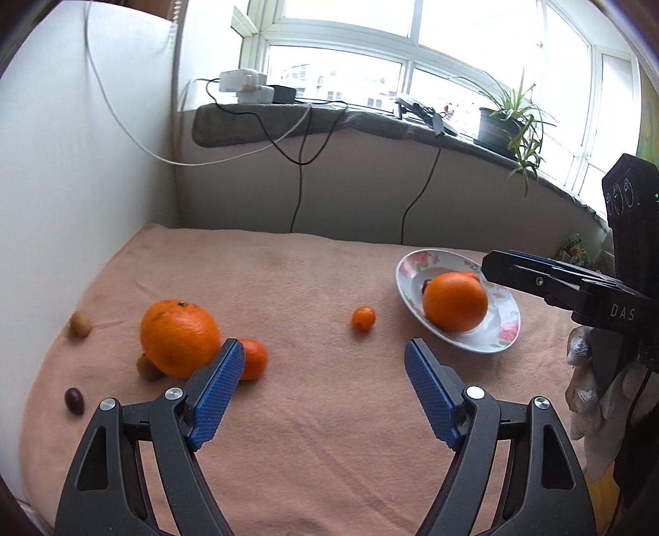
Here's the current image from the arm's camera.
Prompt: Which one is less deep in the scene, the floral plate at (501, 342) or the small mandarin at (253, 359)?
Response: It's the small mandarin.

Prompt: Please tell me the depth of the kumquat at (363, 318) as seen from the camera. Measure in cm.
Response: It's roughly 25.2 centimetres from the lens.

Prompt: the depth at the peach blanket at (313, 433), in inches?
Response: It's 6.6 inches away.

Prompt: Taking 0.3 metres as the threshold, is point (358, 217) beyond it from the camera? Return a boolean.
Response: true

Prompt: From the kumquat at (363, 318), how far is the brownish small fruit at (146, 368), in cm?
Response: Somewhere around 21.5 centimetres.

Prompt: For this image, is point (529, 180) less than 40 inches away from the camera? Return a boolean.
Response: true

